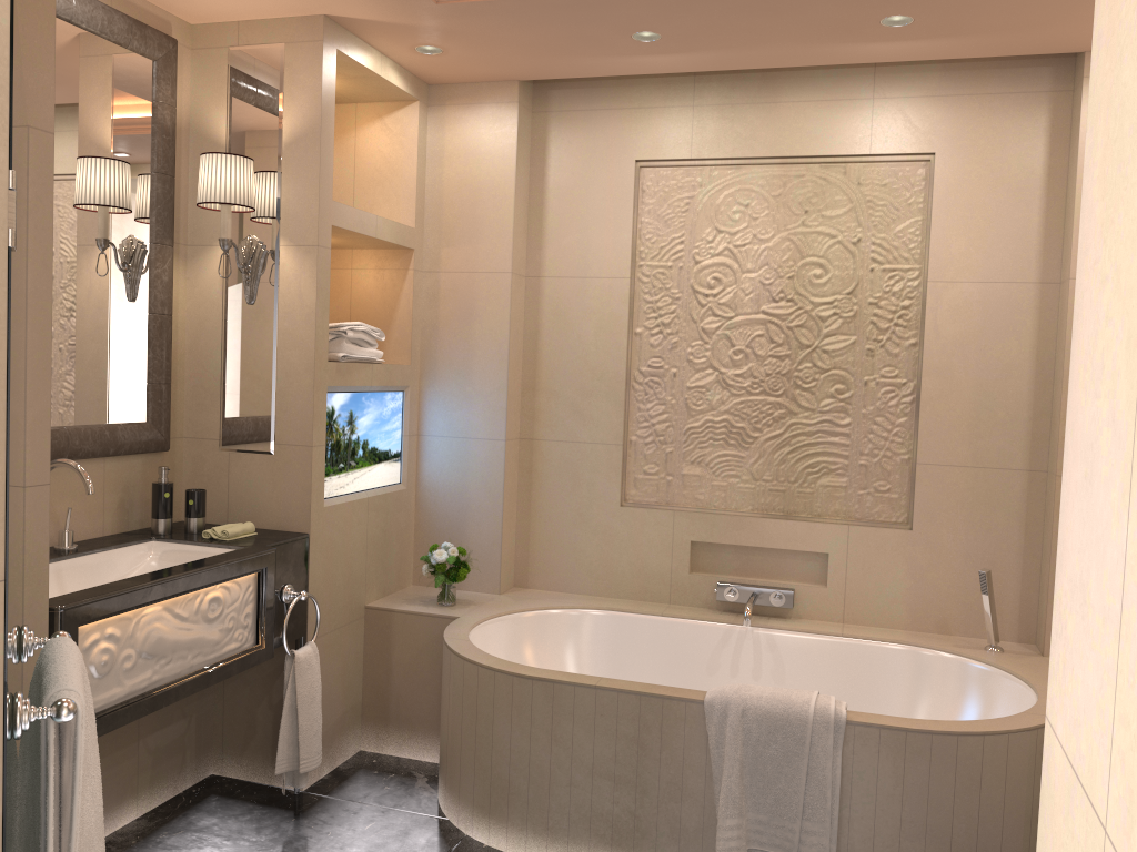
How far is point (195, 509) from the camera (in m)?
3.076
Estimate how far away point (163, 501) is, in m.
3.029
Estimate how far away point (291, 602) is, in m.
3.013
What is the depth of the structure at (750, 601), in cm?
354.7
